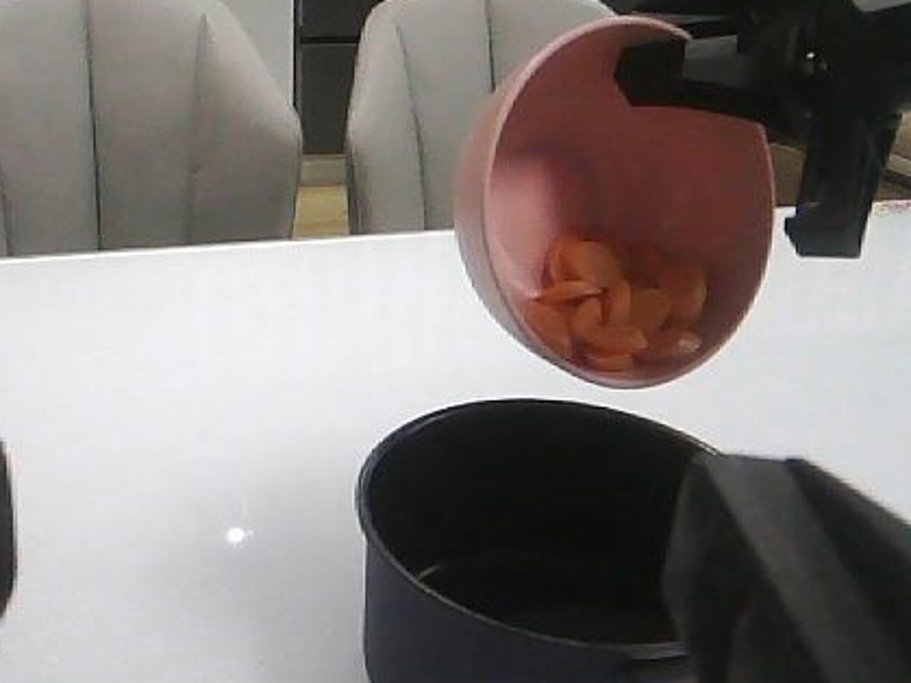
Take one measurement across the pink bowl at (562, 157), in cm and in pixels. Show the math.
Real size ≈ 12.9 cm
Edge pixels: (508, 76), (724, 341)
Apparent size = √((724 - 508)² + (341 - 76)²) = 342 px
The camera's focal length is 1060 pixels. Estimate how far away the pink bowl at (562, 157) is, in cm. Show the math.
Depth = focal length · real size / apparent size = 1060 · 12.9 / 342 = 40.0 cm
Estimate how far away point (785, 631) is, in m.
0.082
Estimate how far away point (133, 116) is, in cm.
135.8
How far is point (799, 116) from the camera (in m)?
0.349
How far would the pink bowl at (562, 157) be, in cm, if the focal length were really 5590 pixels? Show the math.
Depth = focal length · real size / apparent size = 5590 · 12.9 / 342 = 210.9 cm
